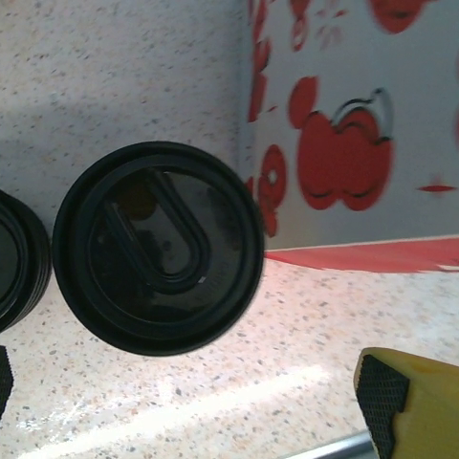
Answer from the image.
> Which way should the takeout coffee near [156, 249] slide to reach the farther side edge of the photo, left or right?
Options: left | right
right
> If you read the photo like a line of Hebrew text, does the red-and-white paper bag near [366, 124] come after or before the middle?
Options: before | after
before
